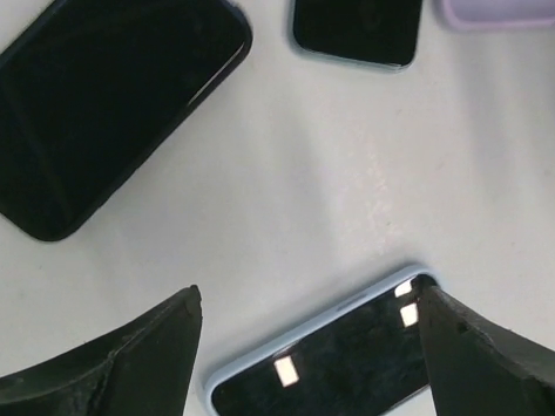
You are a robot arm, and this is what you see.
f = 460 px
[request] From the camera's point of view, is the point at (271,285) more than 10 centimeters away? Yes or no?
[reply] Yes
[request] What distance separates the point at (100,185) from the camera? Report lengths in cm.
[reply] Approximately 22.7 centimeters.
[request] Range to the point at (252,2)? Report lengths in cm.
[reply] Looks like 23.9 centimeters.
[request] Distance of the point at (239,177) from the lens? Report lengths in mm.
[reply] About 247 millimeters from the camera.
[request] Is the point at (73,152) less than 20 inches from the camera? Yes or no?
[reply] Yes
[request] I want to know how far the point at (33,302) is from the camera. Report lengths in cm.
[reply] The depth is 23.8 centimeters.
